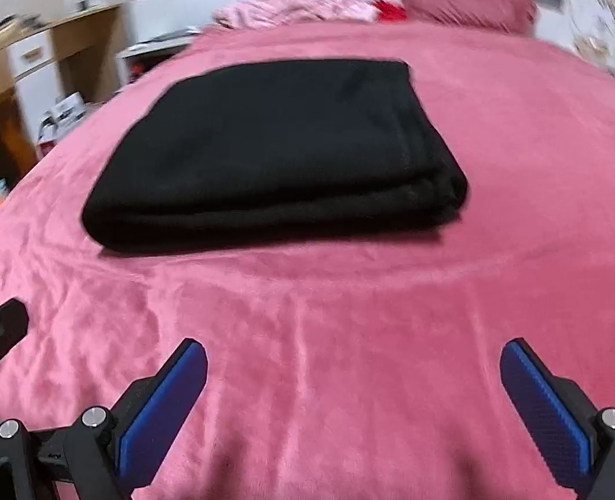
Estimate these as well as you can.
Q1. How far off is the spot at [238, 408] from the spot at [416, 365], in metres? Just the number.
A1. 0.085

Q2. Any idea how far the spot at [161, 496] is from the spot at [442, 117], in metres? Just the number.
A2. 0.403

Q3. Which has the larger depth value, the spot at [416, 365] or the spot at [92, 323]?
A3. spot at [92, 323]

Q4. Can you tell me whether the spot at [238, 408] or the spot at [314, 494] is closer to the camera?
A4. spot at [314, 494]

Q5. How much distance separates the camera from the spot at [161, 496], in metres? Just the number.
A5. 0.113

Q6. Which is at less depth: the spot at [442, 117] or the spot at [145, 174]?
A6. spot at [145, 174]

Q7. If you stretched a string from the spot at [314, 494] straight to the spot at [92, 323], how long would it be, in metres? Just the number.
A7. 0.161

